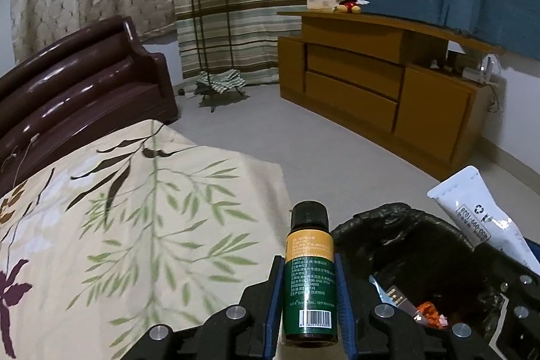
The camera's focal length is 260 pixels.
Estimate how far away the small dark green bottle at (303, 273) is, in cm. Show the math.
Real size ~ 2.2 cm
Edges: (283, 274), (335, 273)
Apparent size = sqrt((335 - 283)**2 + (274 - 273)**2) = 52 px
Depth = focal length * real size / apparent size = 260 * 2.2 / 52 = 11.0 cm
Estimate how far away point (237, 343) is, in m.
0.067
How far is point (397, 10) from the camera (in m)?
1.235
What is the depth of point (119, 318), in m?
0.129
